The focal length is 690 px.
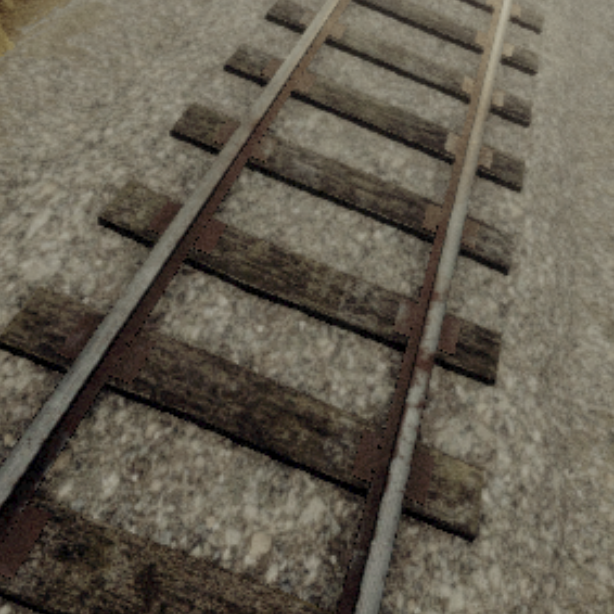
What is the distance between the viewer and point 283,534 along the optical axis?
10.4 feet

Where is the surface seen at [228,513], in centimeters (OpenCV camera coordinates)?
(-35, 93, 317)

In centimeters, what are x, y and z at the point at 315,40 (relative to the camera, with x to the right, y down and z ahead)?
(8, -221, 569)

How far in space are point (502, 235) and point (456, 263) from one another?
0.49 m

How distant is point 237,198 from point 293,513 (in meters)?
2.12

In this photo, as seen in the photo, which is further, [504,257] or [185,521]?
[504,257]

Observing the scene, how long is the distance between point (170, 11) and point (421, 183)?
2769 millimetres

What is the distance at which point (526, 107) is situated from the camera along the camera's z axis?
6164 millimetres

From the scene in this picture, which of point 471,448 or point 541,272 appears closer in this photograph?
point 471,448

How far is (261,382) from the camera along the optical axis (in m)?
3.60

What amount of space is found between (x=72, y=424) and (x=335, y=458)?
4.08 ft

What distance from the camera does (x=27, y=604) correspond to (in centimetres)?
270

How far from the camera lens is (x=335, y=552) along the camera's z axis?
10.5 feet

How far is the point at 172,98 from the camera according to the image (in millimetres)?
5011

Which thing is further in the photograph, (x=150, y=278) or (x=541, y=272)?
(x=541, y=272)

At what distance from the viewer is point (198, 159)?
15.3ft

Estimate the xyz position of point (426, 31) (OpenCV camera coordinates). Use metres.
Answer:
(1.17, -2.69, 6.70)

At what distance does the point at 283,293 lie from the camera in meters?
4.02

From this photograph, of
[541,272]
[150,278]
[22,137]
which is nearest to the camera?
[150,278]

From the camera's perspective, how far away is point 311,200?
4.69m

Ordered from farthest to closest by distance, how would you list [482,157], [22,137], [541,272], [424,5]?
[424,5] > [482,157] > [541,272] > [22,137]

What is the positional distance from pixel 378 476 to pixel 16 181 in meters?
2.84

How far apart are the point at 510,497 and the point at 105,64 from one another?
13.8 ft
